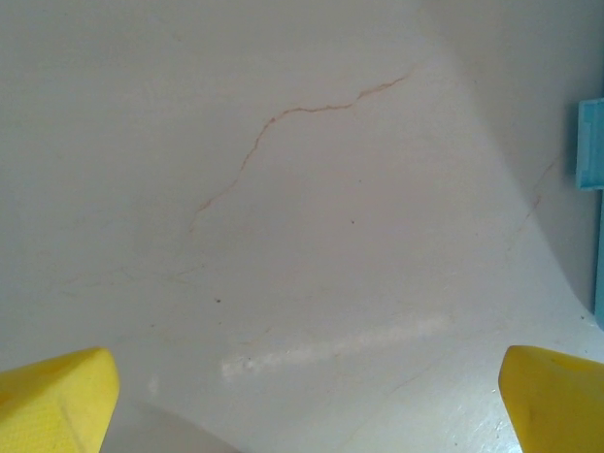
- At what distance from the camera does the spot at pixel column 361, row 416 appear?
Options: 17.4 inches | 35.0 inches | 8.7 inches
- 8.7 inches
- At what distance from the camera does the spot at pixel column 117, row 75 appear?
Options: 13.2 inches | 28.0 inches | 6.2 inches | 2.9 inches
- 6.2 inches
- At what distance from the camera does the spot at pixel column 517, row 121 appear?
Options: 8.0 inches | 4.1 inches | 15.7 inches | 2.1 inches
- 8.0 inches
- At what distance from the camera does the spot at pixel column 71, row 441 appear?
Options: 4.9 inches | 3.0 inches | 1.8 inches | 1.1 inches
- 3.0 inches
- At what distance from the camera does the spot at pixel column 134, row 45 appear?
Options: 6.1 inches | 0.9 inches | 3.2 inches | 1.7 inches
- 6.1 inches
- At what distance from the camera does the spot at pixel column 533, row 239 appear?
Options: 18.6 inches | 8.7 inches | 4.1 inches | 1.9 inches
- 8.7 inches
